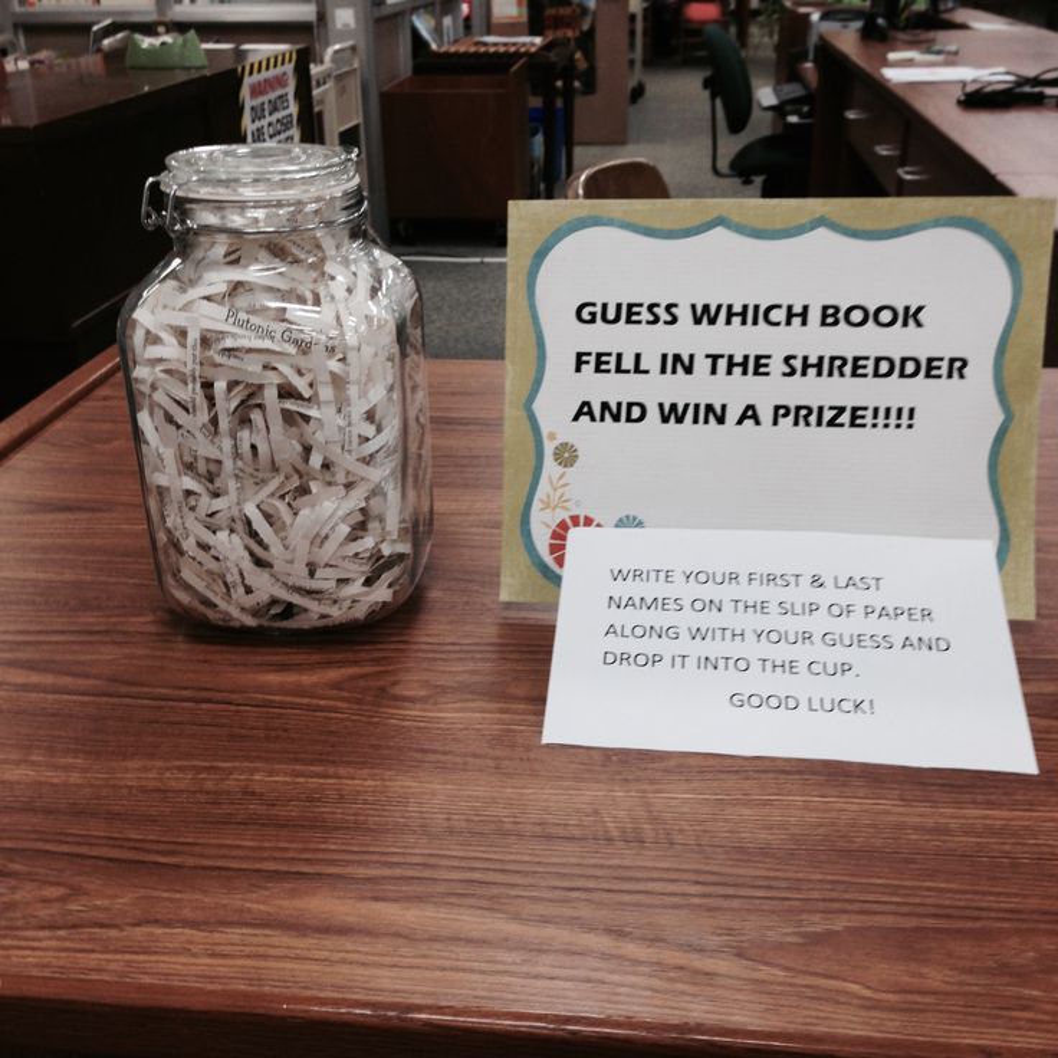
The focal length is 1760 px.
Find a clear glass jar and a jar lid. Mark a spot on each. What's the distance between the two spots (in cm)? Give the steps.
Clear glass jar: at (278, 394), depth ≈ 86.9 cm
Jar lid: at (258, 187), depth ≈ 85.8 cm
Gap in the image plane ≈ 10.0 cm
Depth gap = 86.9 - 85.8 = 1.1 cm
Straight-line distance = √(gap in the image plane² + depth gap²) = √(10.0² + 1.1²) = 10.1 cm
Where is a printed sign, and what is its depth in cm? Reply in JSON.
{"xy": [774, 371], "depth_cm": 93.4}
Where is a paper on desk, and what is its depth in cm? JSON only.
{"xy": [789, 649], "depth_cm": 90.2}
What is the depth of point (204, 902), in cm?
78.8
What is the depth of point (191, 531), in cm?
90.9
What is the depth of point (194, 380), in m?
0.870
